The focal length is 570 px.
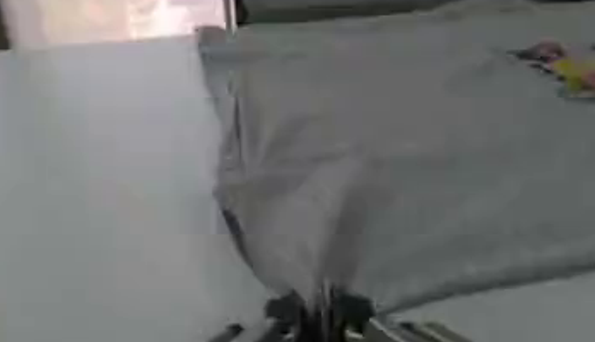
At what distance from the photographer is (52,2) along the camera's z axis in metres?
1.671

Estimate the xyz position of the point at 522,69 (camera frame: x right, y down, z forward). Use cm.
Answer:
(18.3, -8.3, 46.4)

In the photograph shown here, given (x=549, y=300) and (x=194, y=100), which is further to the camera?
(x=194, y=100)

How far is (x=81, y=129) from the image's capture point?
0.402 metres

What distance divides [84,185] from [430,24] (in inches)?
16.09

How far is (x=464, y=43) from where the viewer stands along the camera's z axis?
0.529 metres

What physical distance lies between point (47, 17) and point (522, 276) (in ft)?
5.768

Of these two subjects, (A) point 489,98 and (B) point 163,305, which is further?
(A) point 489,98

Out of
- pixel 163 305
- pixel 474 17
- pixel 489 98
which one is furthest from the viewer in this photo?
pixel 474 17

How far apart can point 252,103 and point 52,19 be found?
151.8 cm

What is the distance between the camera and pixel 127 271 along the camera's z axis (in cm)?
25.5

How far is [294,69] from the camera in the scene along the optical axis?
0.484m

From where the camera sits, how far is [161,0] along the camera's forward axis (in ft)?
5.582

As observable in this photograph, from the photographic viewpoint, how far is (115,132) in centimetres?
39.4

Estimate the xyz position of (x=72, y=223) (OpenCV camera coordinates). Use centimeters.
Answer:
(-11.8, 2.7, 29.2)

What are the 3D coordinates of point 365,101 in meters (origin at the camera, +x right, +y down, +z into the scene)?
(0.049, -0.051, 0.418)

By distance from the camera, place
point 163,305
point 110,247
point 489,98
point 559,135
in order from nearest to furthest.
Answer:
point 163,305 < point 110,247 < point 559,135 < point 489,98

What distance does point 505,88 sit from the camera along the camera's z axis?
1.416 feet

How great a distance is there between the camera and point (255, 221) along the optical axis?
27.8 cm

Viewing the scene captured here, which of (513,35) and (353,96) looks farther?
(513,35)

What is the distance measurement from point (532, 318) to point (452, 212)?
7.6 centimetres

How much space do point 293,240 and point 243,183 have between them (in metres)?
0.064
